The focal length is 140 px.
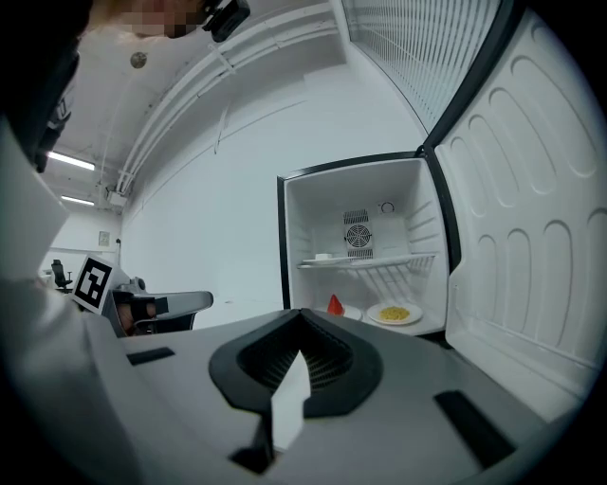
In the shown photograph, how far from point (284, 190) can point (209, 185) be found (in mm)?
1091

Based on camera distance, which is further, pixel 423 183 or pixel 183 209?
pixel 183 209

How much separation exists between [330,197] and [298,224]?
0.483 ft

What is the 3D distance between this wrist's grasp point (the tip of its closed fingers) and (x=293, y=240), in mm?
286

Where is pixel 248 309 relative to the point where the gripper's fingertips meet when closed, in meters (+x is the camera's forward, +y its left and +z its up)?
(0.580, 0.278, -0.309)

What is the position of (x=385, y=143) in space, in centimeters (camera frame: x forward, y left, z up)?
(59.7, -42.6, 50.5)

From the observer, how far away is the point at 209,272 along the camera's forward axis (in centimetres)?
95.8

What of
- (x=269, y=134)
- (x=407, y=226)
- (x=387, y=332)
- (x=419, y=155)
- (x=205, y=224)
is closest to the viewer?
(x=387, y=332)

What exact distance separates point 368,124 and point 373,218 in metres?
0.607

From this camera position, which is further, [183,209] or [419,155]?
[183,209]

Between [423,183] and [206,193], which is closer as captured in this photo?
[423,183]

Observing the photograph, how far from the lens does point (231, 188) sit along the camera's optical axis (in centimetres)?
95.4

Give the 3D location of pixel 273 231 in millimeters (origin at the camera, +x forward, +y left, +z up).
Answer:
(793, 166, 52)

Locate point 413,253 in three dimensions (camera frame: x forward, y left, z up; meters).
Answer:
(0.405, -0.363, -0.042)

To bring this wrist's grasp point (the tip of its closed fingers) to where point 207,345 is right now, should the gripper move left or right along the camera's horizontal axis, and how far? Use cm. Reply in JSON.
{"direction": "left", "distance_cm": 3.9}

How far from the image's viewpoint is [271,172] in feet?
2.754

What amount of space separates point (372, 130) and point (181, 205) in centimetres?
180.5

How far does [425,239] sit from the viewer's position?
0.320 m

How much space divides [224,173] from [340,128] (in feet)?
3.016

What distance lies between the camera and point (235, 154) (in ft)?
3.263

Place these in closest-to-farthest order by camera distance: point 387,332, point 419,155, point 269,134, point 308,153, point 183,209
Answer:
1. point 387,332
2. point 419,155
3. point 308,153
4. point 269,134
5. point 183,209

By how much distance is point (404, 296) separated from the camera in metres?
0.428

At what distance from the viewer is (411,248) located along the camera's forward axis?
41.7 cm

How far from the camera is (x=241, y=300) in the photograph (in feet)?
2.657

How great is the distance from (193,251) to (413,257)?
1.451 meters

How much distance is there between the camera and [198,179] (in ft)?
3.811

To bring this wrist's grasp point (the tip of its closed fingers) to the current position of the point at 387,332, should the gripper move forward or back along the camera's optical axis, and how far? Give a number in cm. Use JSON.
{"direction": "back", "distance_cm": 4.0}
